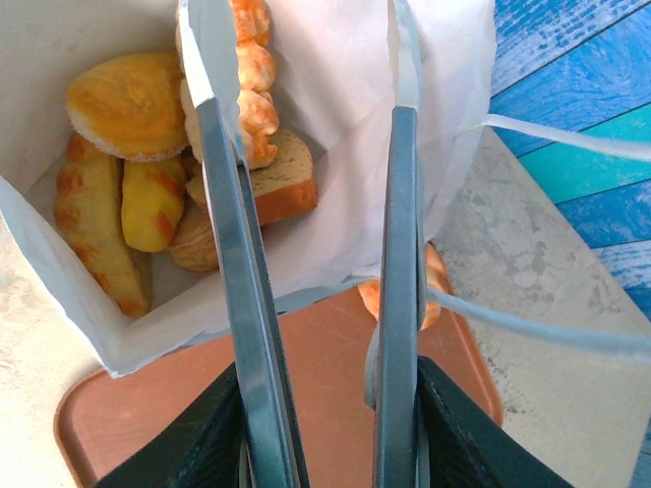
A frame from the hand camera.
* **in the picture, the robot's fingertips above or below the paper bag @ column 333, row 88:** below
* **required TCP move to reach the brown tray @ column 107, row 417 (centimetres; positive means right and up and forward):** [-17.1, -18.7, 13.4]
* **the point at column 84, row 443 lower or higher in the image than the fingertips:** lower
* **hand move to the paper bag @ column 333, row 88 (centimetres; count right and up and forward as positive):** [0.0, 4.1, 20.9]
